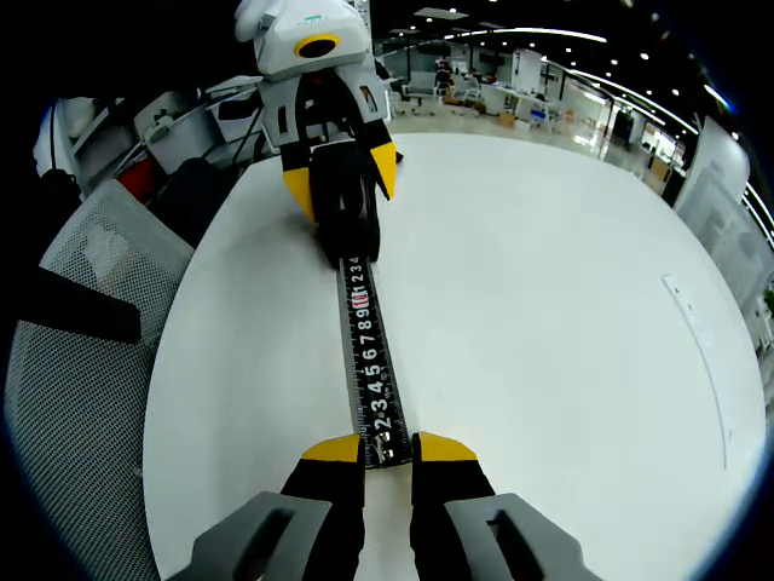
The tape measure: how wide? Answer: 1 inch
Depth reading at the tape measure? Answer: 5 inches
